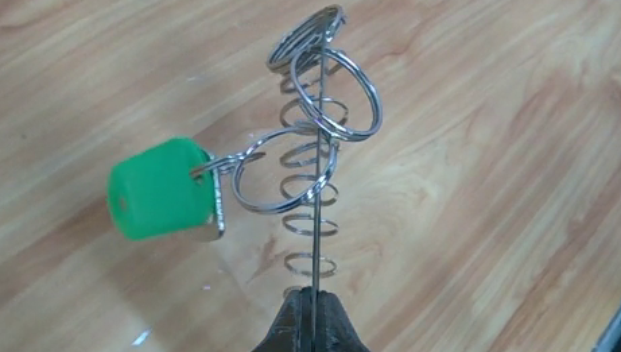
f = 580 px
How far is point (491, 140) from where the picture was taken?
39.3cm
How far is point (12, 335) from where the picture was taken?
22.9cm
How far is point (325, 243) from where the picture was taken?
31.1cm
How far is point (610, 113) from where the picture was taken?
47.1cm
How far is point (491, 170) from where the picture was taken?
38.7cm
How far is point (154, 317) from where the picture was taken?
25.8cm
